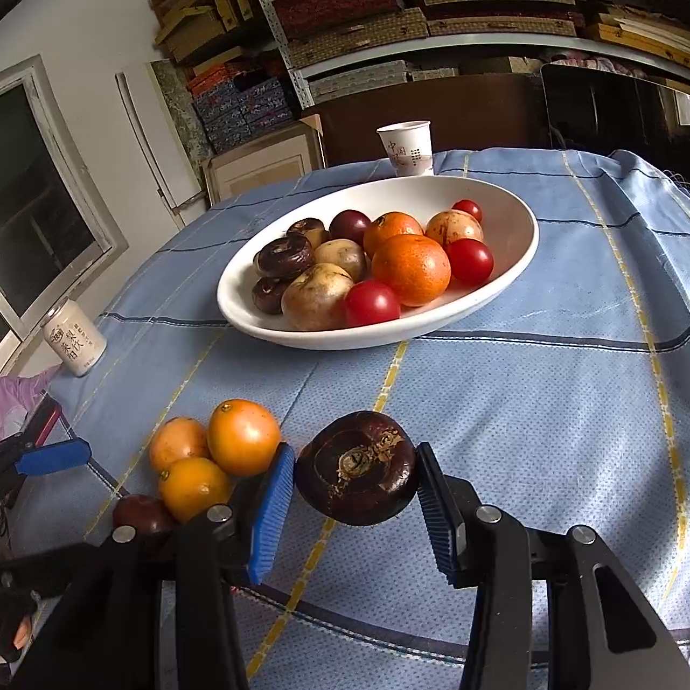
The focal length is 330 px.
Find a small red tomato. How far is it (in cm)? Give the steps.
Pixel: (369, 302)
Endpoints: (345, 306), (396, 297)
Span in the image = √((396 − 345)² + (306 − 297)²) = 52 px
True span ≈ 2.8 cm
Depth = focal length × true span / span in the image = 330 × 2.8 / 52 = 17.8 cm
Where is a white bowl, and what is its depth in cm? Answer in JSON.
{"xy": [510, 227], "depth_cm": 22.1}
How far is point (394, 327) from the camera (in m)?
0.157
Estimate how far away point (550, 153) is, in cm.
37.6
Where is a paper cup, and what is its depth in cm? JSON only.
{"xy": [405, 142], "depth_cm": 35.2}
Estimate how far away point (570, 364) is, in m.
0.155
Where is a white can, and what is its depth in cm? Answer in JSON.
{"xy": [73, 336], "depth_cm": 28.7}
